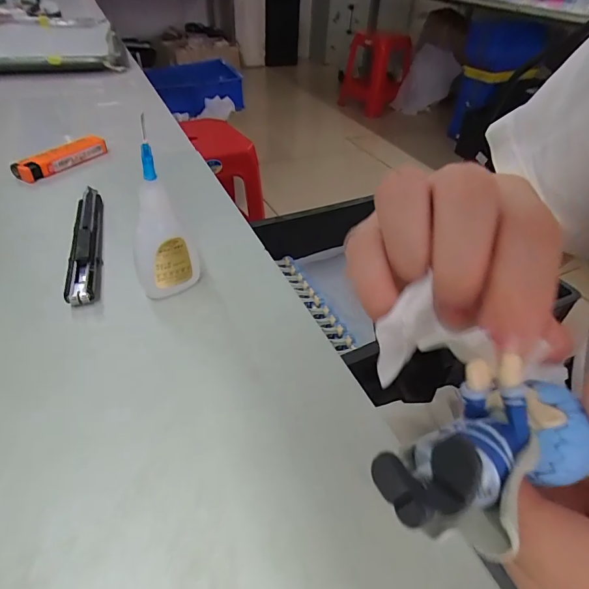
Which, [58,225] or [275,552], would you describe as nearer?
[275,552]

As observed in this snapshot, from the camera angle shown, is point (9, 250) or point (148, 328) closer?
point (148, 328)

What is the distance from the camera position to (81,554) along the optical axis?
13.9 centimetres

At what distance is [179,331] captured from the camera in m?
0.218

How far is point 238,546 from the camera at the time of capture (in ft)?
0.469

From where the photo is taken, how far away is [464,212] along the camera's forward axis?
12.0 cm

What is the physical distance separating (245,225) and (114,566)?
22.0 cm

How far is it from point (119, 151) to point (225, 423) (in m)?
0.316

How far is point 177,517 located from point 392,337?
0.101 metres

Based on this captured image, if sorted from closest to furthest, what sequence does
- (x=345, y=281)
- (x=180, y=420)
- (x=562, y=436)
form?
(x=562, y=436) → (x=180, y=420) → (x=345, y=281)

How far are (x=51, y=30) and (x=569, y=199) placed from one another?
0.882m

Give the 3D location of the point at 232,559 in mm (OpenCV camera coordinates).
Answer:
(-21, 91, 140)

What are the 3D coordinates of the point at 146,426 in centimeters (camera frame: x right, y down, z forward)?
(-6.3, 5.7, 17.4)

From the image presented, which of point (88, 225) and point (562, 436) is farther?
point (88, 225)

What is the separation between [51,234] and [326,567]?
0.254 m

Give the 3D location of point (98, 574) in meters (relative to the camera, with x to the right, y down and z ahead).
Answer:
(-0.065, 0.093, 0.135)

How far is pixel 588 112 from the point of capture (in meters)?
0.233

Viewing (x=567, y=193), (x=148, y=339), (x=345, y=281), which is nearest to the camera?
(x=148, y=339)

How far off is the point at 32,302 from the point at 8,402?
68 millimetres

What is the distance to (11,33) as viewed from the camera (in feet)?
2.386

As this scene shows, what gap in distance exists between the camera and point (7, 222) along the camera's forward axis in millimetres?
287

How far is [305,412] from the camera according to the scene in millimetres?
187

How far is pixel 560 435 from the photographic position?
0.104 meters
